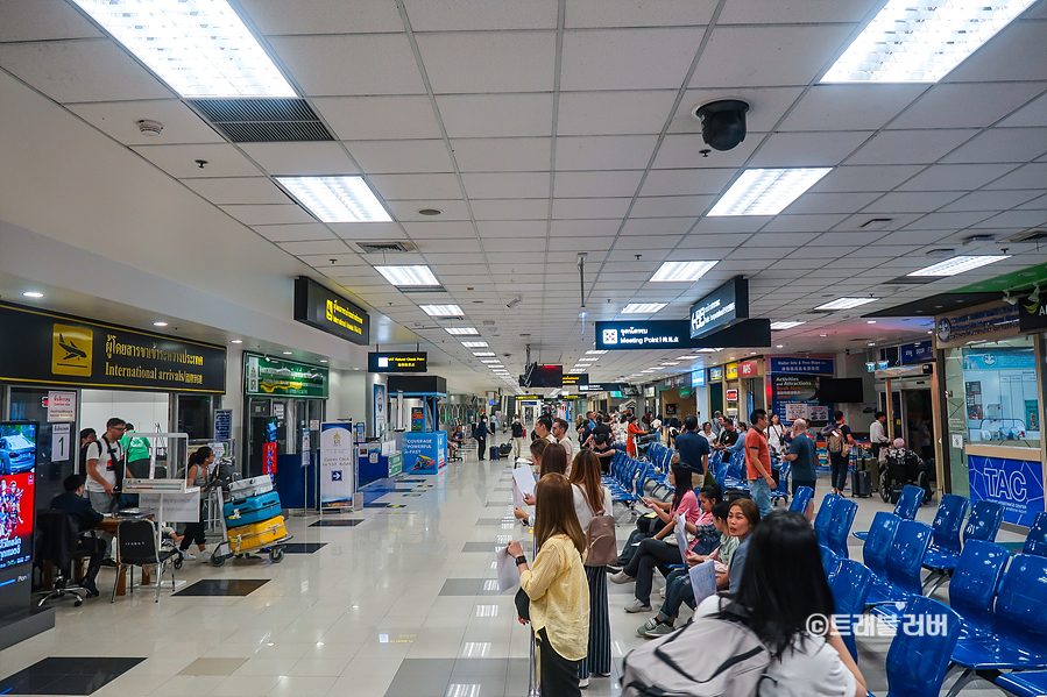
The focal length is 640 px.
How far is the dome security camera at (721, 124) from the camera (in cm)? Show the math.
Edge pixels: (693, 110), (748, 110)
True size ≈ 29.6 cm
Size in the image = 748 − 693 = 55 px
Distance from the camera = focal length × true size ÷ size in the image = 640 × 29.6 ÷ 55 = 344.4 cm
